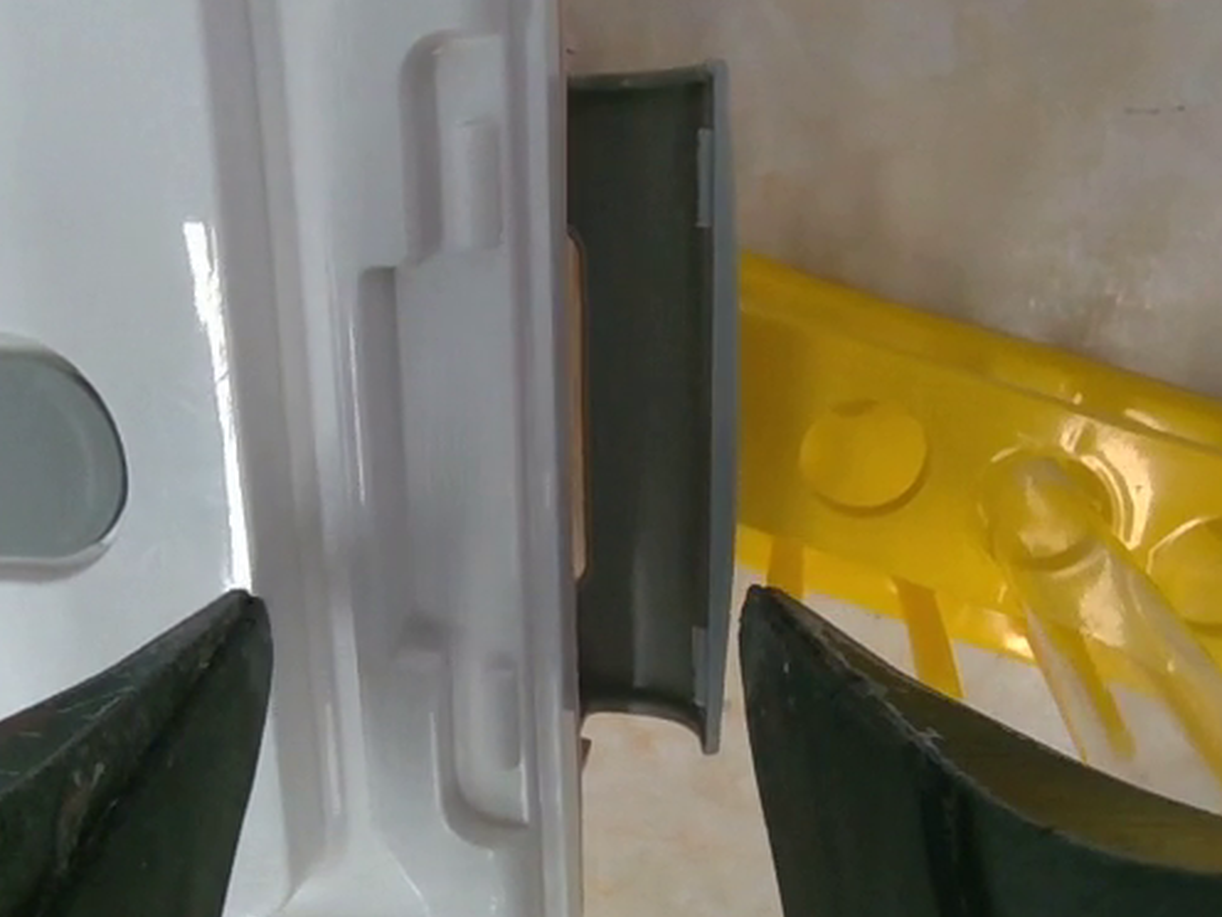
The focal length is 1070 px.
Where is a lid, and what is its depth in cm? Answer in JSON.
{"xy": [45, 158], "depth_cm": 13.9}
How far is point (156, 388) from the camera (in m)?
0.144
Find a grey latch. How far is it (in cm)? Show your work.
Position in the image: (646, 210)
Endpoints: (647, 74), (663, 715)
Span in pixels = sqrt((663 - 647)**2 + (715 - 74)**2) = 641 px
Actual span ~ 9.8 cm
Distance = focal length * actual span / span in pixels = 1070 * 9.8 / 641 = 16.4 cm
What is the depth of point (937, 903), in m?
0.080
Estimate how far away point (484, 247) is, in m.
0.129
